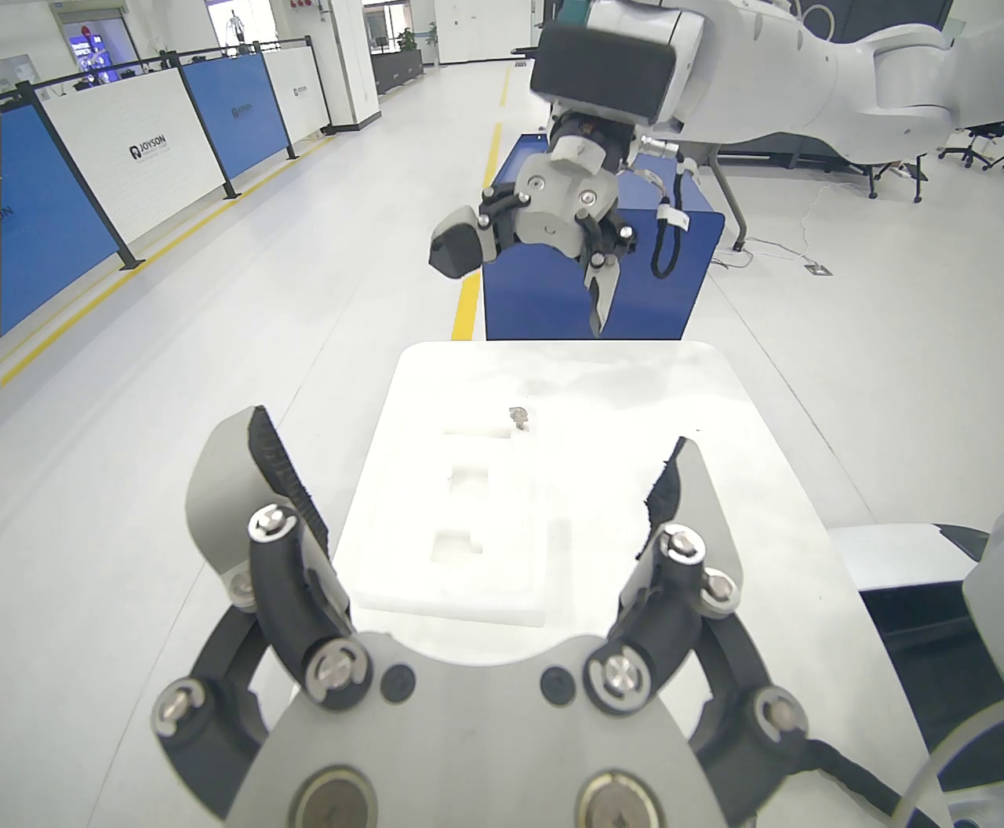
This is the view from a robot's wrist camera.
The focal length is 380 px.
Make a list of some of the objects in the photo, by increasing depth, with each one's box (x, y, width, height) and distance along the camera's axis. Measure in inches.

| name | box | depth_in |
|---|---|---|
| small metal part | [577, 772, 85, 56] | 1.9 |
| small metal part | [289, 767, 88, 61] | 1.9 |
| small metal part | [540, 666, 36, 40] | 2.3 |
| small metal part | [380, 663, 37, 40] | 2.3 |
| small metal part | [305, 638, 63, 65] | 2.4 |
| small metal part | [753, 686, 56, 57] | 2.4 |
| small metal part | [151, 678, 55, 60] | 2.5 |
| small metal part | [699, 566, 41, 53] | 3.0 |
| small metal part | [248, 503, 48, 40] | 3.0 |
| small metal part | [657, 523, 49, 42] | 3.2 |
| white barrier panel | [44, 69, 179, 173] | 102.5 |
| blue barrier panel | [183, 54, 103, 125] | 135.8 |
| white barrier panel | [264, 47, 65, 95] | 166.7 |

